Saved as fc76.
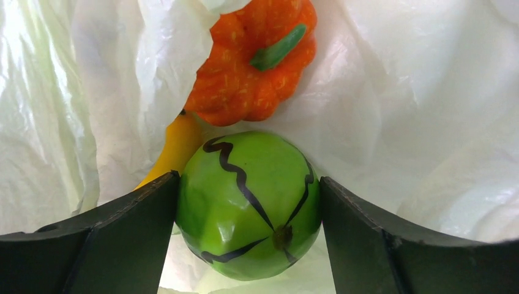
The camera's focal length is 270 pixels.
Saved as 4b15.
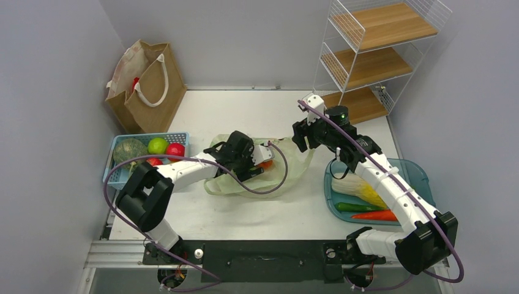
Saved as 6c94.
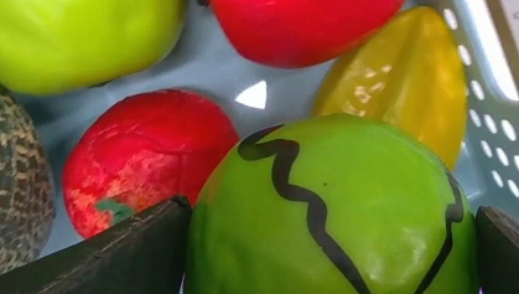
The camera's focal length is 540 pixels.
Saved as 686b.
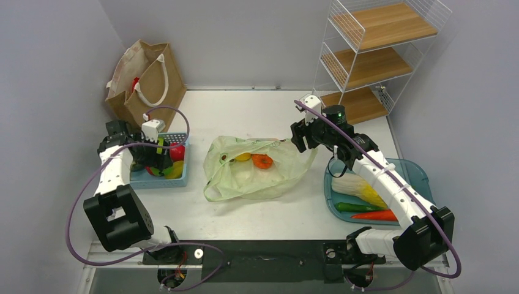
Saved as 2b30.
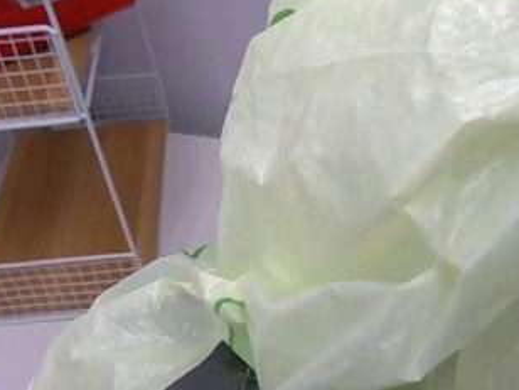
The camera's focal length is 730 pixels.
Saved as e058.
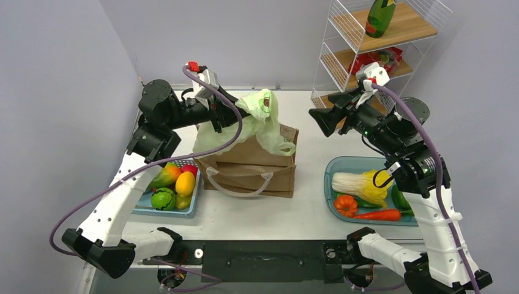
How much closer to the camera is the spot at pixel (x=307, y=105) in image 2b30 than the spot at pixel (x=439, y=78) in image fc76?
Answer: 0.046m
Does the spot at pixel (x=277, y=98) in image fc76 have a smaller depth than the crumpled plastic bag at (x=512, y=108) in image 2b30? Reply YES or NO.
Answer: NO
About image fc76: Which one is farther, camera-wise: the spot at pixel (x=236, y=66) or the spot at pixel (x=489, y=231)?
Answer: the spot at pixel (x=489, y=231)
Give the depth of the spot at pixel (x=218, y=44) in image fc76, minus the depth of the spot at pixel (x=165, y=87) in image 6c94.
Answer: -0.134m
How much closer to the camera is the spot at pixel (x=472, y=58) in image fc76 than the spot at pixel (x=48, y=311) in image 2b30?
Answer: 0.607m
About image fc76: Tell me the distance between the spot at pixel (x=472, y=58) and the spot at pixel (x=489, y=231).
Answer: 0.102m
